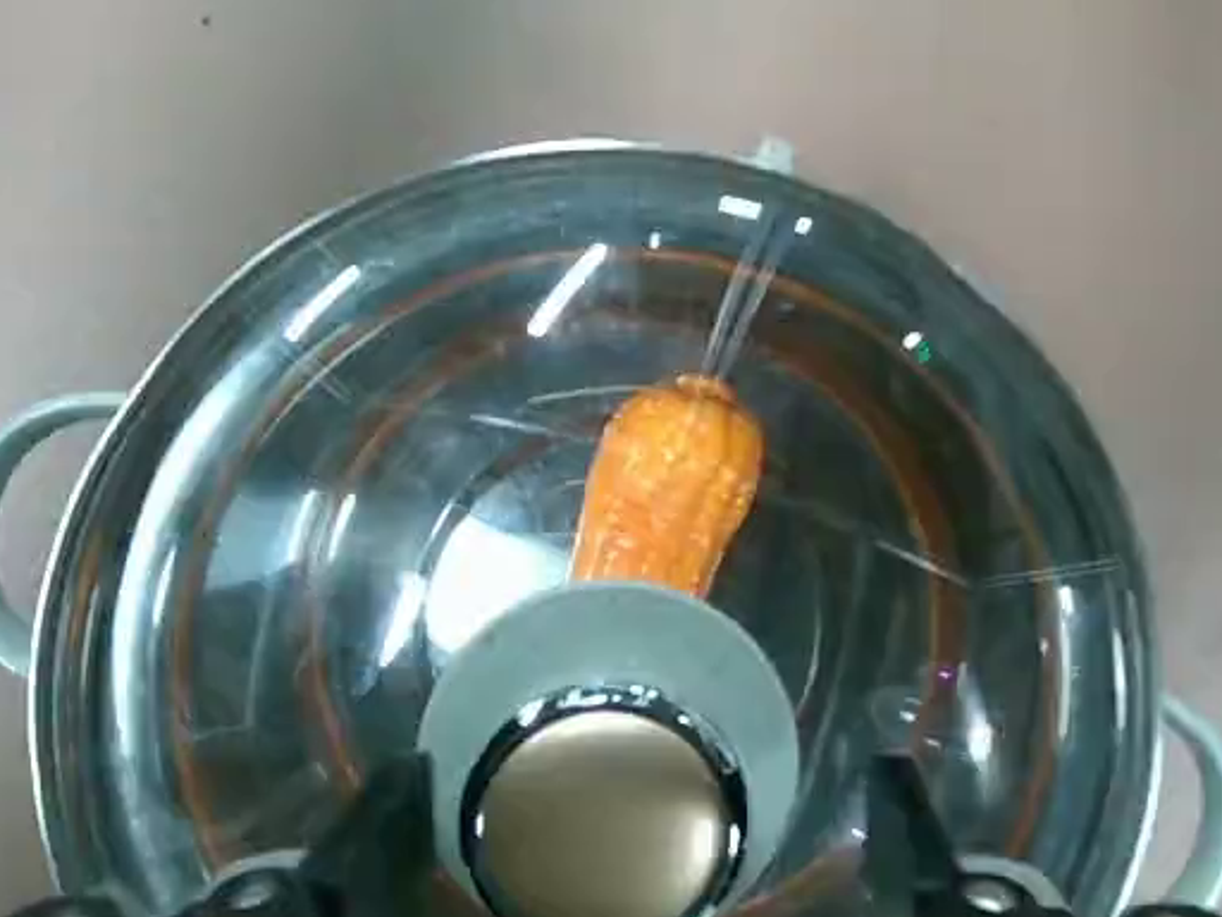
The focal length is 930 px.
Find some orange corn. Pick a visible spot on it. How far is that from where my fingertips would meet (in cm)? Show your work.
Where the fingertips would meet: pixel (654, 789), depth ≈ 15.6 cm
Orange corn: pixel (664, 488), depth ≈ 23.8 cm
Ahead = object depth − fingertip depth = 23.8 − 15.6 = 8.2 cm
Right of the fingertips ≈ -0.2 cm
Down from the fingertips ≈ -5.1 cm
Total distance = √(ahead² + right² + down²) = √(8.2² + (-0.2)² + (-5.1)²) = 9.7 cm
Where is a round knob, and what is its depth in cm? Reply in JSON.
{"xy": [600, 822], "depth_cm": 13.9}
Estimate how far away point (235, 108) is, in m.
0.319
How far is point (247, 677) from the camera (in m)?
0.219
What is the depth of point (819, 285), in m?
0.213
